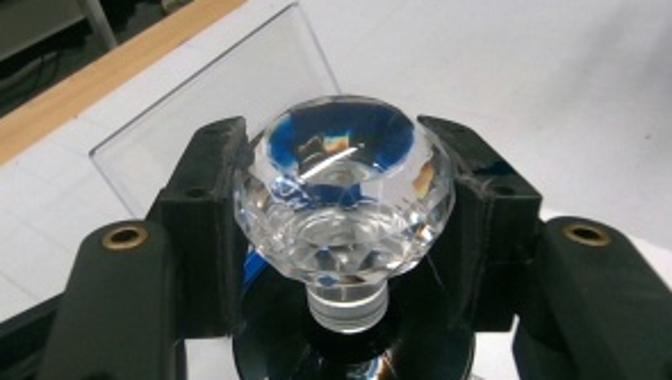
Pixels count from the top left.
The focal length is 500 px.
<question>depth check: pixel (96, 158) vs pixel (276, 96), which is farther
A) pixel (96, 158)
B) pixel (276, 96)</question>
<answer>B) pixel (276, 96)</answer>
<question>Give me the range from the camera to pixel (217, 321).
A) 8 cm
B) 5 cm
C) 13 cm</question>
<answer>A) 8 cm</answer>
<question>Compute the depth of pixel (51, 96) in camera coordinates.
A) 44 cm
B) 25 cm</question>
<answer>A) 44 cm</answer>
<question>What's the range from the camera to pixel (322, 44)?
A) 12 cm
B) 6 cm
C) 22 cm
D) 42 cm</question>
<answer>D) 42 cm</answer>
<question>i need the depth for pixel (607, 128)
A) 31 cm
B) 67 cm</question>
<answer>A) 31 cm</answer>
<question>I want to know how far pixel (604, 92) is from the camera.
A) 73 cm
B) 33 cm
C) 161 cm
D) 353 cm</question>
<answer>B) 33 cm</answer>
